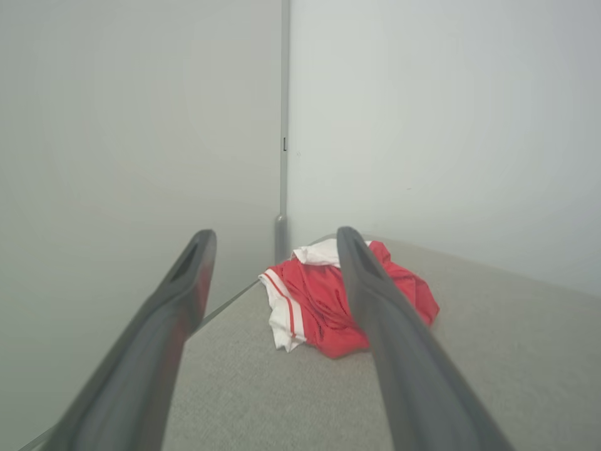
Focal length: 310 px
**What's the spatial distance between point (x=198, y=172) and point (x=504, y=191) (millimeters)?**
611 mm

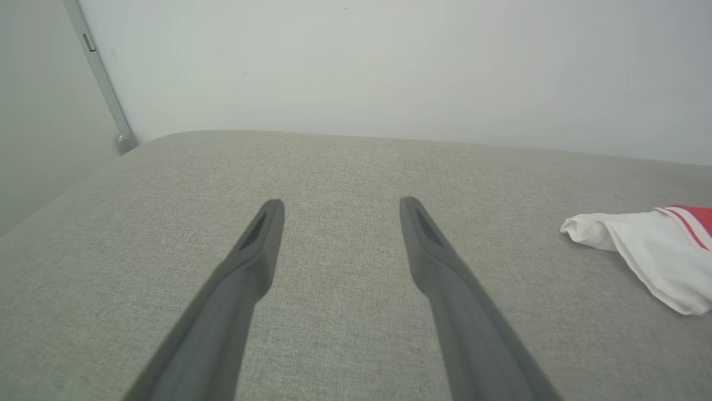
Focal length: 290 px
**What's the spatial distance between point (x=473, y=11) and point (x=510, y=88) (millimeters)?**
157 mm

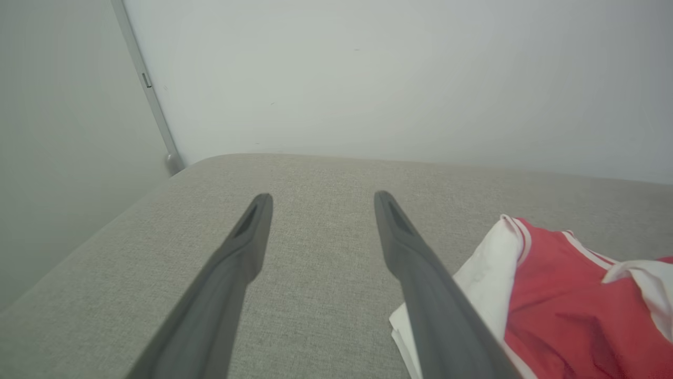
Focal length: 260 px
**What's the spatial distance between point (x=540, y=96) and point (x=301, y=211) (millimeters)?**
534 mm

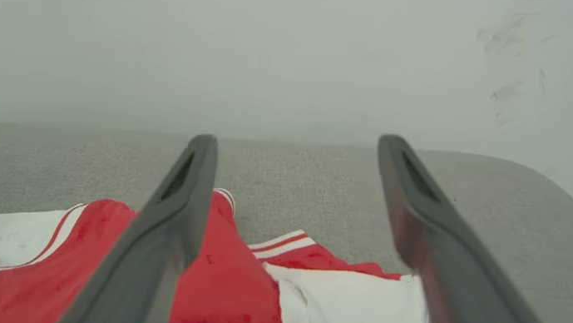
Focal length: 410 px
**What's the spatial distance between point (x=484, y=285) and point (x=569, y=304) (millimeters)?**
293 mm

